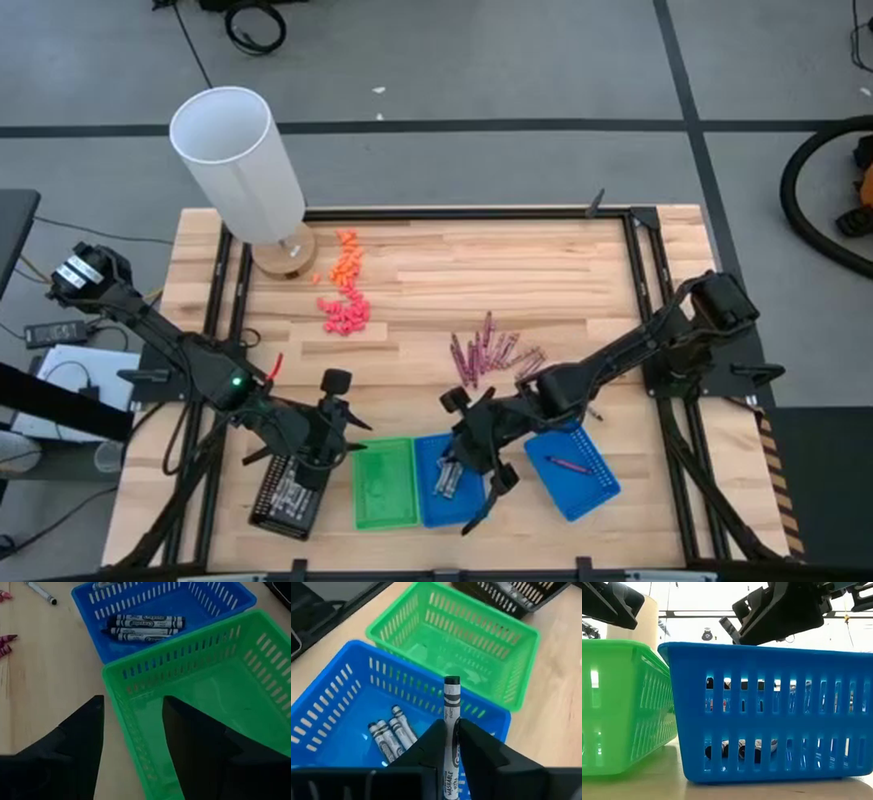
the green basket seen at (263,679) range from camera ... 22.9 cm
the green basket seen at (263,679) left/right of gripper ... right
